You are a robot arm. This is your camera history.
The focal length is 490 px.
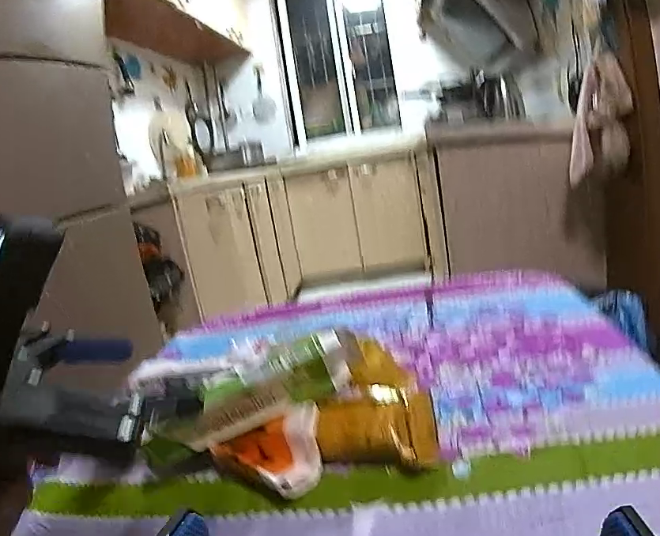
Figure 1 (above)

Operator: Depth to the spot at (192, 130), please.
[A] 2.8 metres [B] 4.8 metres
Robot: A
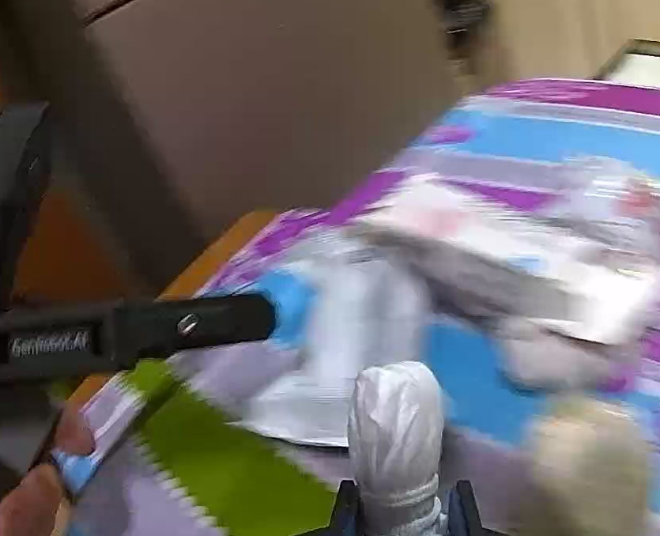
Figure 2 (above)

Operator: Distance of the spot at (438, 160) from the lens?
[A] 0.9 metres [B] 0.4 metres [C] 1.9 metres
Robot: B
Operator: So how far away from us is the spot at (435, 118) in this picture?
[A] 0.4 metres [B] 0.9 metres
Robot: B
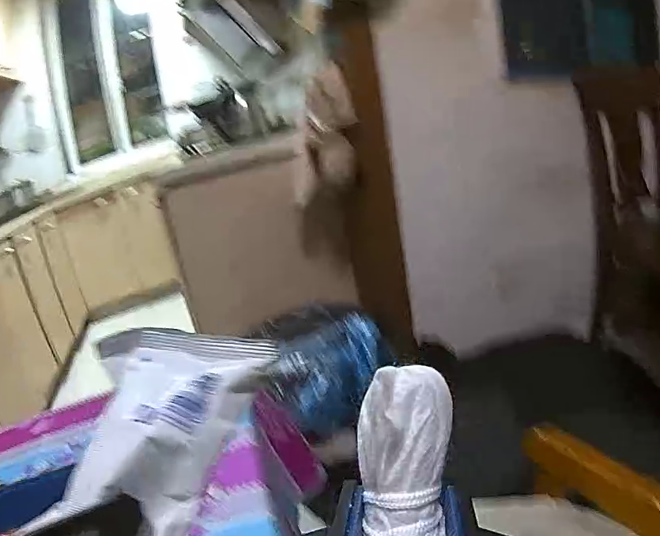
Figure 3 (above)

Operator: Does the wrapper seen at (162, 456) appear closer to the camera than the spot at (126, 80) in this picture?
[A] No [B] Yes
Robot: B
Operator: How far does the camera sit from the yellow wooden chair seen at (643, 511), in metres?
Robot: 0.3 metres
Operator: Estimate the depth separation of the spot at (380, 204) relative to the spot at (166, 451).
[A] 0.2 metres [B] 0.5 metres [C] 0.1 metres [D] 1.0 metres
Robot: D
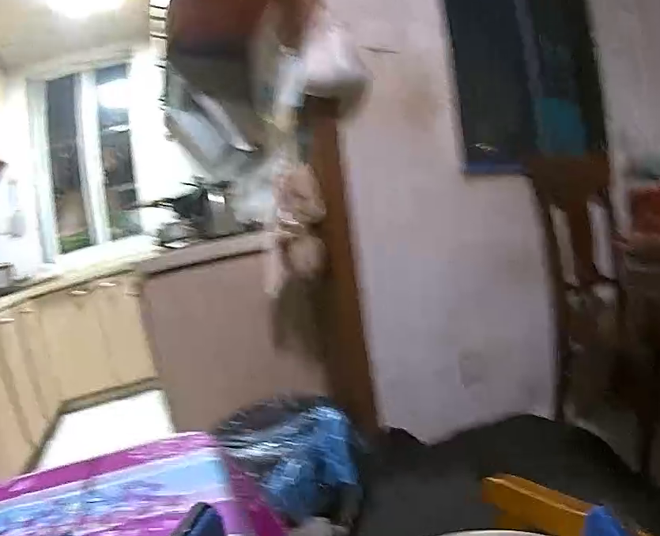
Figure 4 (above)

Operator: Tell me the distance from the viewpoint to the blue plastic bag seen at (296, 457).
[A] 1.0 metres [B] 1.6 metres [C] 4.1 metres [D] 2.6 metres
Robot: A
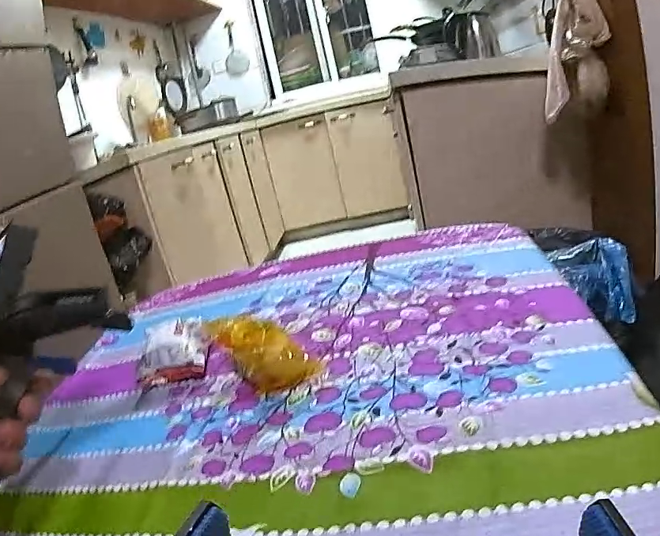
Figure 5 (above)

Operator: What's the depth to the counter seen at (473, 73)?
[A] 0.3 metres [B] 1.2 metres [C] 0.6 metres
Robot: B
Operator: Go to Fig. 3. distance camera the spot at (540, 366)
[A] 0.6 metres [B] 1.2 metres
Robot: B
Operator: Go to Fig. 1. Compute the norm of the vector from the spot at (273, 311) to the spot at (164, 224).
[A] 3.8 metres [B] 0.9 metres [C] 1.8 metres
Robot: B
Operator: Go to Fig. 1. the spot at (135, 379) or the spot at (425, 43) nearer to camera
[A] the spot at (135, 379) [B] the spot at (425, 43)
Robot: A
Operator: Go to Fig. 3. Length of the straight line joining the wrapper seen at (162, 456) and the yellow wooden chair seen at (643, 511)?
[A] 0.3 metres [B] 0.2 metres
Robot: A
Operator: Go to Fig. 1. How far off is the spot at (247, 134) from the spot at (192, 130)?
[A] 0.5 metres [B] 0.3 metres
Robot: A
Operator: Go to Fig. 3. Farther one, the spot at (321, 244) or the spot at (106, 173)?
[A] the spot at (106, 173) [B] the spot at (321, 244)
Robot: A
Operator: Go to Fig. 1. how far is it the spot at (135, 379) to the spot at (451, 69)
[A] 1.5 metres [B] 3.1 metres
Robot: B
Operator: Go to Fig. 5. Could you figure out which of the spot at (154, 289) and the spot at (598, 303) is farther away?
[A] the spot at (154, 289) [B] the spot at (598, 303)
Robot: A
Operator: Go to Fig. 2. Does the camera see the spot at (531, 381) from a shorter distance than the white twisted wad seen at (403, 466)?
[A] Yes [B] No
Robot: B
